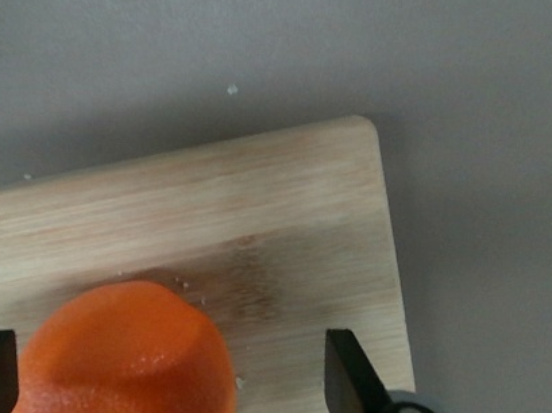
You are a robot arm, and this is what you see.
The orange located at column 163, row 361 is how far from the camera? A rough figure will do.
160 millimeters.
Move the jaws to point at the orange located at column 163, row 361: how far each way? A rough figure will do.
Left by 2 millimeters / down by 4 millimeters.
